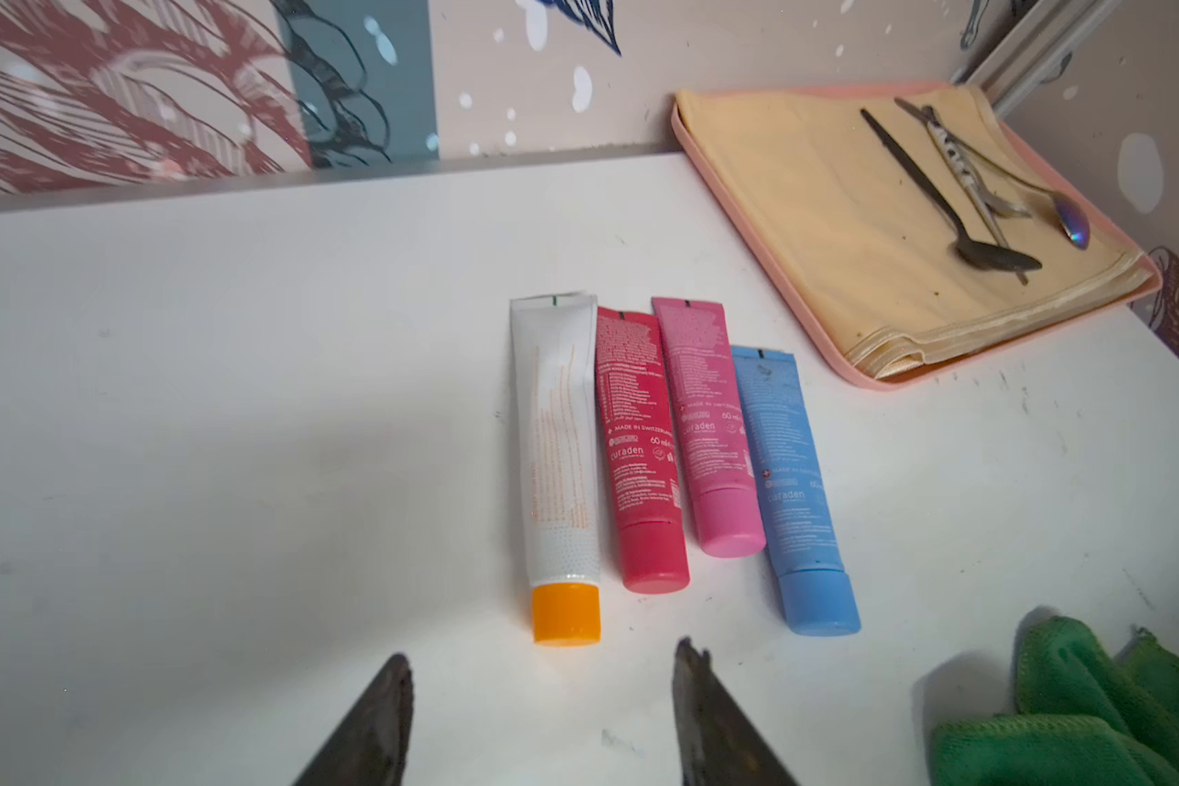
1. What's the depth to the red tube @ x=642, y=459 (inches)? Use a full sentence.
The red tube @ x=642, y=459 is at a depth of 8.6 in.
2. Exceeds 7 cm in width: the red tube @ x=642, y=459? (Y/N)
N
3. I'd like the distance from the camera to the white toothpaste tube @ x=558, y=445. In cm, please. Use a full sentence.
The white toothpaste tube @ x=558, y=445 is at a depth of 21.5 cm.
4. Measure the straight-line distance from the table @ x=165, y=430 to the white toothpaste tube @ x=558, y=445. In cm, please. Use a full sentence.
In the real scene, the table @ x=165, y=430 and the white toothpaste tube @ x=558, y=445 are separated by 17.8 cm, point to point.
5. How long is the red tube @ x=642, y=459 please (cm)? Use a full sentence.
The object referred to as the red tube @ x=642, y=459 is roughly 14.7 cm long.
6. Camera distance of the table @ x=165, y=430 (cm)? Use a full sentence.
The distance from the camera to the table @ x=165, y=430 is 20.9 cm.
